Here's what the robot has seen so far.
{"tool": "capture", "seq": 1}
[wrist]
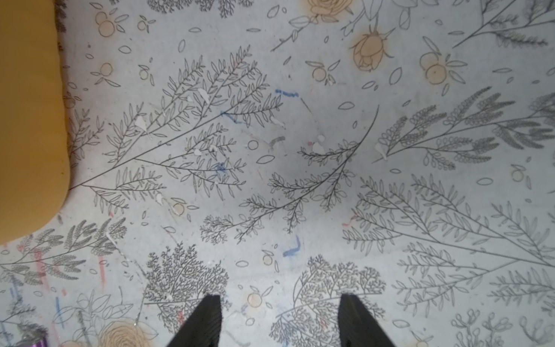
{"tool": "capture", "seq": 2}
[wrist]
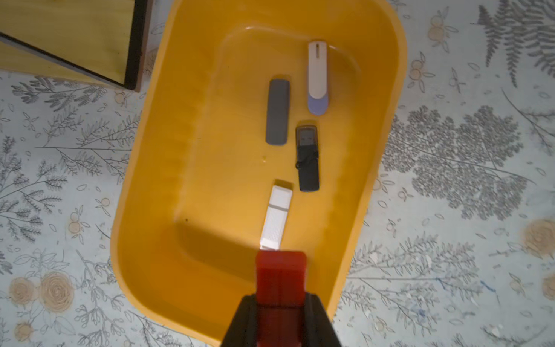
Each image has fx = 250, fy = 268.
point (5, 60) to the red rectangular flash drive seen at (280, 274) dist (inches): 13.9
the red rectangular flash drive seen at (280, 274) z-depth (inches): 3.3
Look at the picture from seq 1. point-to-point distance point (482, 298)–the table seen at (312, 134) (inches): 5.1
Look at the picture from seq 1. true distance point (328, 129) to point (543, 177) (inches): 4.6
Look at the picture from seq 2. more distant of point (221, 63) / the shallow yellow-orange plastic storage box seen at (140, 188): point (221, 63)
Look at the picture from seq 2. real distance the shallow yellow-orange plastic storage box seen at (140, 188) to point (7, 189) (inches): 7.7
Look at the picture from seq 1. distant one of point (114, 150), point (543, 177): point (114, 150)
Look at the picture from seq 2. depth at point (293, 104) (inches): 9.0
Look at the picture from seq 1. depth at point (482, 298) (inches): 5.7
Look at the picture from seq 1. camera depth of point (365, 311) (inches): 3.3
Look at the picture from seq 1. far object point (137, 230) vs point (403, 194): point (137, 230)
